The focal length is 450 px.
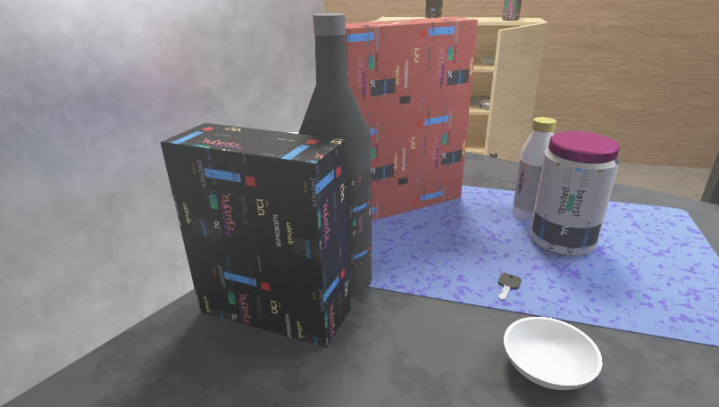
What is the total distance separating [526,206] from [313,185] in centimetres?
40.9

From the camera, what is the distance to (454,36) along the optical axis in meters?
0.615

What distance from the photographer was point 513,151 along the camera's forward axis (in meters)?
2.120

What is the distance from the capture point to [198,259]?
0.471 m

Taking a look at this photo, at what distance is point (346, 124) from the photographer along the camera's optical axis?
0.441m

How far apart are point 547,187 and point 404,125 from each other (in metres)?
0.208

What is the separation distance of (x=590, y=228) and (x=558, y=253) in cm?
5.2

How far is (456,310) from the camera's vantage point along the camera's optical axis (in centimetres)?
50.4

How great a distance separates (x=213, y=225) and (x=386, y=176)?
0.291 metres

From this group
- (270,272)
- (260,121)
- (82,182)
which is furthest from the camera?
(260,121)

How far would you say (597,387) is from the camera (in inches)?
16.02

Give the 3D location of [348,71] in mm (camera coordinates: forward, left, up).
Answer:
(568, 13, 165)

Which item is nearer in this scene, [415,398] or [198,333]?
[415,398]

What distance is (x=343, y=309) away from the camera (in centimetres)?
48.6

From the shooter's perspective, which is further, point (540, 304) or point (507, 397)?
point (540, 304)

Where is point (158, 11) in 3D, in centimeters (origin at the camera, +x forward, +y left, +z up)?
(72.4, 31.8, 30.5)

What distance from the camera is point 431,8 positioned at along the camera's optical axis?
7.004 ft
